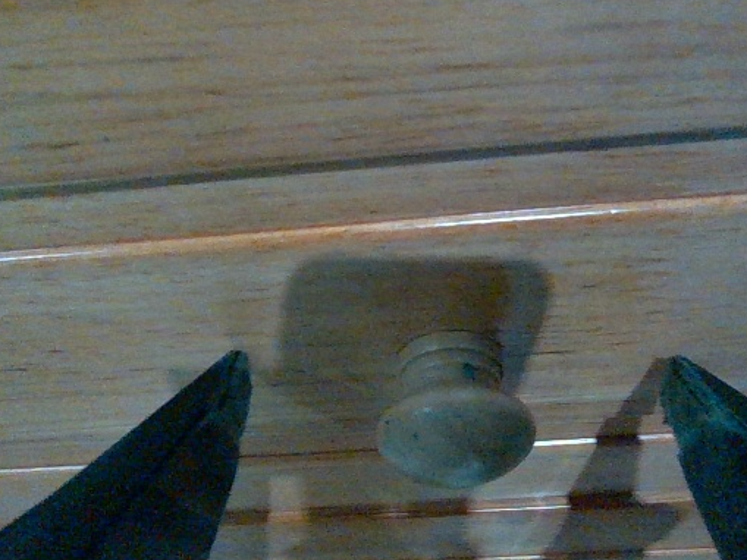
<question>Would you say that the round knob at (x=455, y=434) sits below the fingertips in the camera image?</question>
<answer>yes</answer>
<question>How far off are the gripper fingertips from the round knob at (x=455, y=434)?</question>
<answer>around 0.015m</answer>
